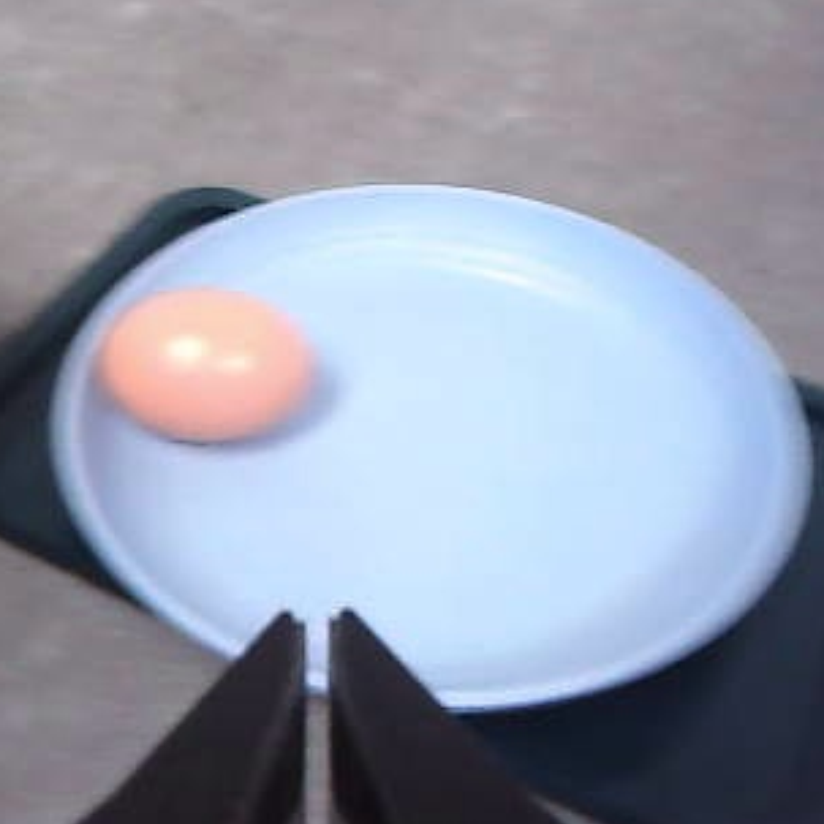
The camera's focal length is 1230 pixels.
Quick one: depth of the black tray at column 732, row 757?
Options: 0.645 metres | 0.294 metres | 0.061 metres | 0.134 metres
0.294 metres
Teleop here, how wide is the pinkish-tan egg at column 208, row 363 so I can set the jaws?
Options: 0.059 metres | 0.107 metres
0.059 metres
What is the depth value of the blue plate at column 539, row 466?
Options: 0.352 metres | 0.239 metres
0.352 metres
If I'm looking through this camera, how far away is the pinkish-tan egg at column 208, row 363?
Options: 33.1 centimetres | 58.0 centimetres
33.1 centimetres
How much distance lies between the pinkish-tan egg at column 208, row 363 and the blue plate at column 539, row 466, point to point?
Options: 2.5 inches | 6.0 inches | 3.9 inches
3.9 inches
